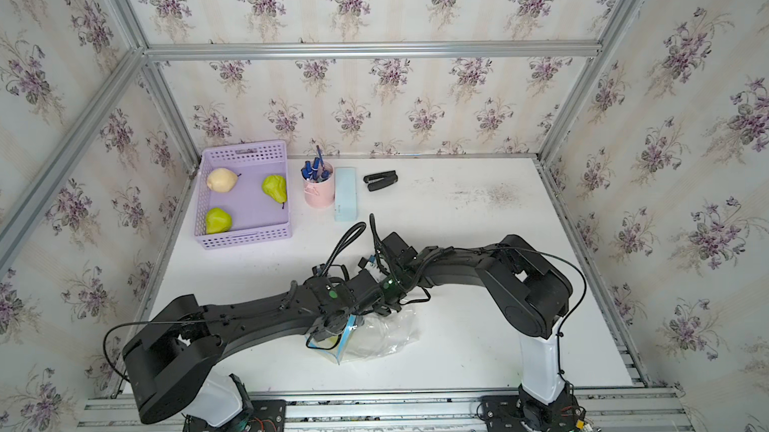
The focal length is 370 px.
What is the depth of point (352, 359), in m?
0.731
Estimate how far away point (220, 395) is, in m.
0.558
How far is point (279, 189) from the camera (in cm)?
107.8
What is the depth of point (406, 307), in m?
0.867
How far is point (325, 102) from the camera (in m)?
1.117
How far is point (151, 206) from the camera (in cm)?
103.1
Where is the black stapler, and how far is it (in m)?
(381, 179), 1.134 m
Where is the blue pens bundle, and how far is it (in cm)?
(316, 171), 107.5 cm
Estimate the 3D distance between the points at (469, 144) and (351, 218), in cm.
50.0
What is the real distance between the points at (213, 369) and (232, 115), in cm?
86.5
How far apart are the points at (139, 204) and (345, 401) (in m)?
0.716
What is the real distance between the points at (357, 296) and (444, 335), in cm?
32.4
